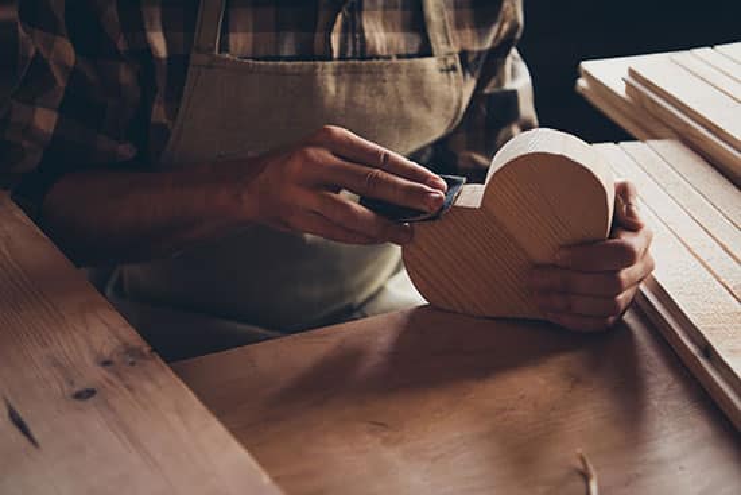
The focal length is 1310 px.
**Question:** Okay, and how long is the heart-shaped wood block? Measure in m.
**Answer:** 0.180m

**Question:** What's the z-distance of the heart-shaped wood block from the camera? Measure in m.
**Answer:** 1.049m

